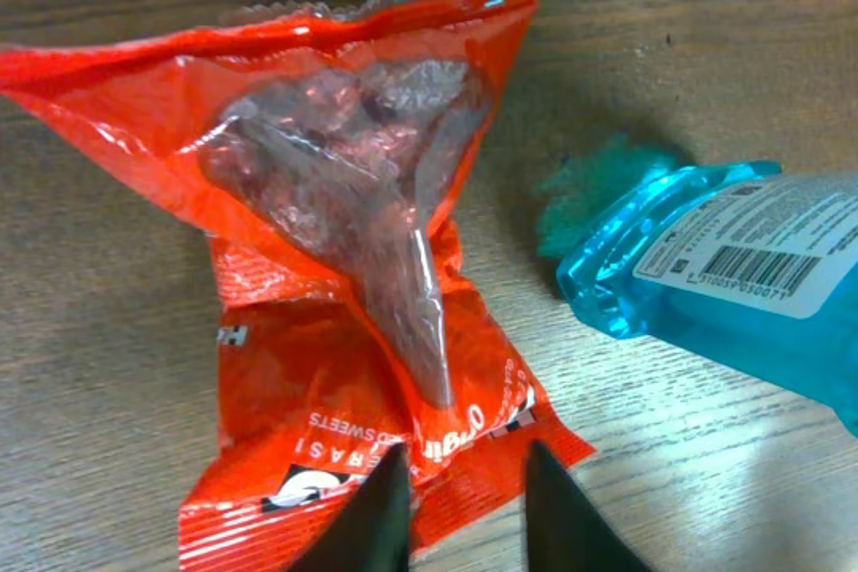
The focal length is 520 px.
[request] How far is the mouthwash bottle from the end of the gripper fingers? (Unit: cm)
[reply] 7.4 centimeters
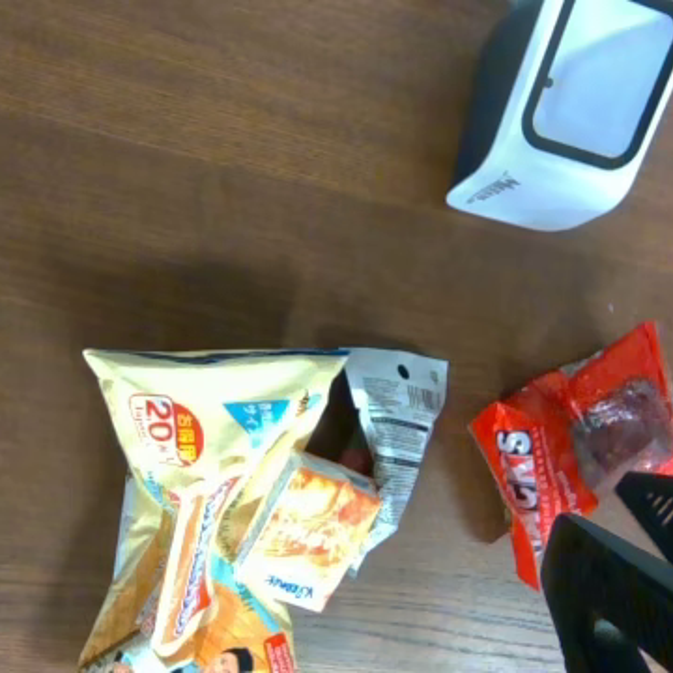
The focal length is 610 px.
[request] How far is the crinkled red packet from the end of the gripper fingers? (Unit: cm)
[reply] 32.0 centimeters
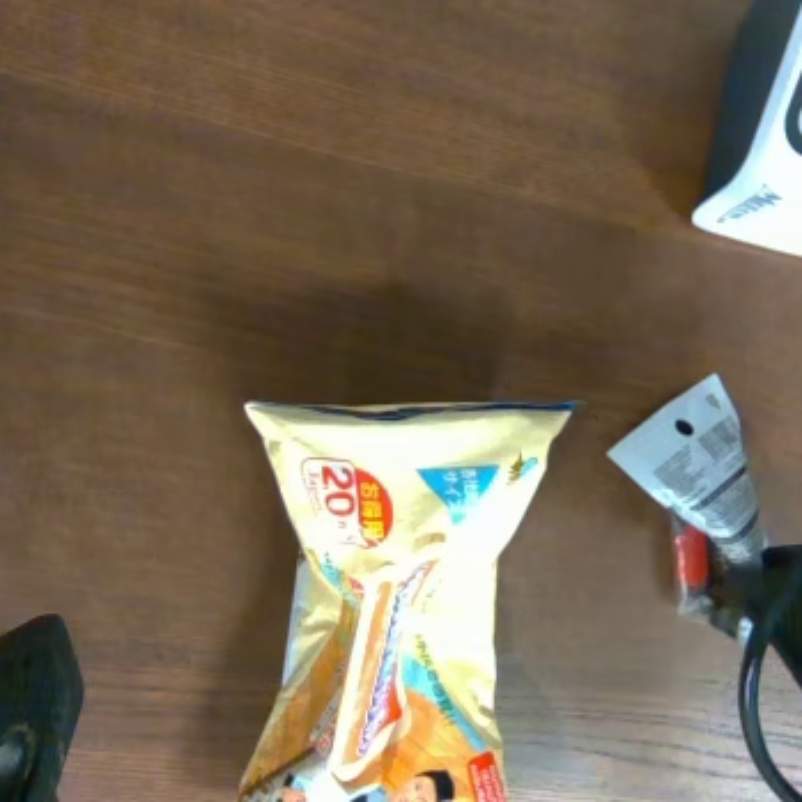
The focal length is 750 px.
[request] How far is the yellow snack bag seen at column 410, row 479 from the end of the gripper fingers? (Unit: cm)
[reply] 19.0 centimeters
